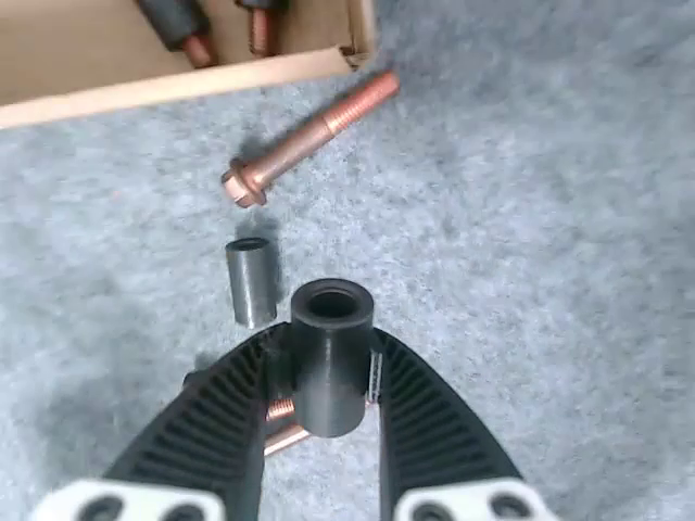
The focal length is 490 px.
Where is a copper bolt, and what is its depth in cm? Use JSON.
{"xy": [310, 140], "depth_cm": 18.2}
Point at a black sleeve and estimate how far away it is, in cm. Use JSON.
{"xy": [328, 375], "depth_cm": 11.5}
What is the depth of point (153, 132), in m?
0.194
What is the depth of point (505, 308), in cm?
21.3
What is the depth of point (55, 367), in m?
0.237
